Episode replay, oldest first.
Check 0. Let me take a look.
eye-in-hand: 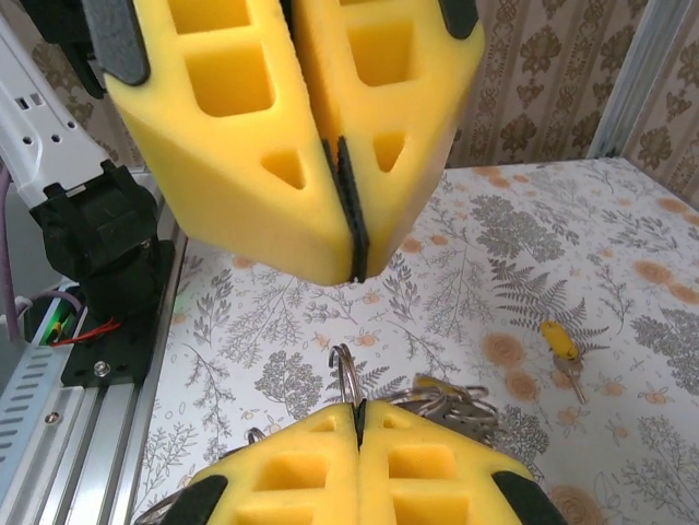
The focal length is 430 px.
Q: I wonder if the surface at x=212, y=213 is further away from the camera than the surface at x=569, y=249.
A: No
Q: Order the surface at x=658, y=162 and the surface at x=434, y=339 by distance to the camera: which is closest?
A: surface at x=434, y=339
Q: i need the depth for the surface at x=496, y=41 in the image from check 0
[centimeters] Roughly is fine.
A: 65
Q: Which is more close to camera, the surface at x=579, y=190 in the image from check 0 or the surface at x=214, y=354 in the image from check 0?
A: surface at x=214, y=354 in the image from check 0
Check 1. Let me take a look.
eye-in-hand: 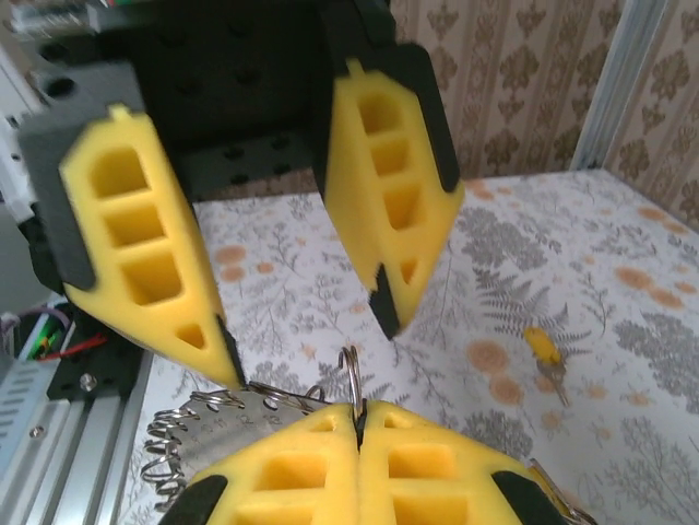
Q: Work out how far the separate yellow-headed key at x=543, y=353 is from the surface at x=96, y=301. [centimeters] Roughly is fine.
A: 41
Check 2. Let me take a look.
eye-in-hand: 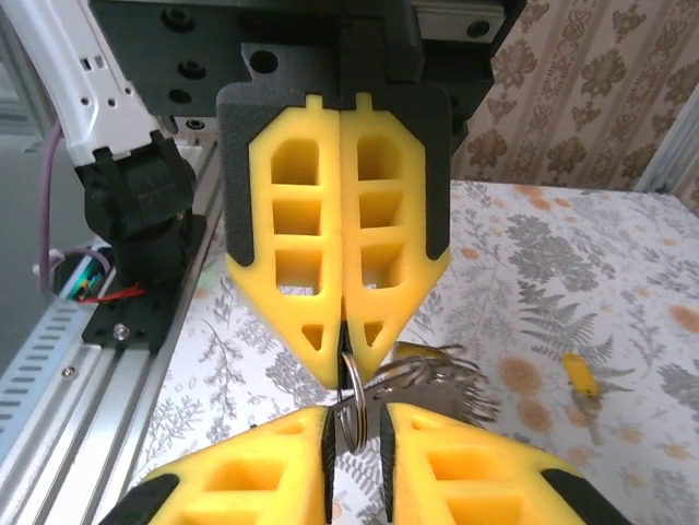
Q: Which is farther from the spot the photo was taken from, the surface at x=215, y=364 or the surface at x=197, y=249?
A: surface at x=197, y=249
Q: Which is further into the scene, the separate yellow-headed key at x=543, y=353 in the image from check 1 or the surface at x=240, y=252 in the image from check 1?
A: surface at x=240, y=252 in the image from check 1
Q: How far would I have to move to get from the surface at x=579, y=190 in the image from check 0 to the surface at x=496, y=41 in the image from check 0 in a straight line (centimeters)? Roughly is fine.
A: 26
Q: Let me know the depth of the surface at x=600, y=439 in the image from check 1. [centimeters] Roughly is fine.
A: 35
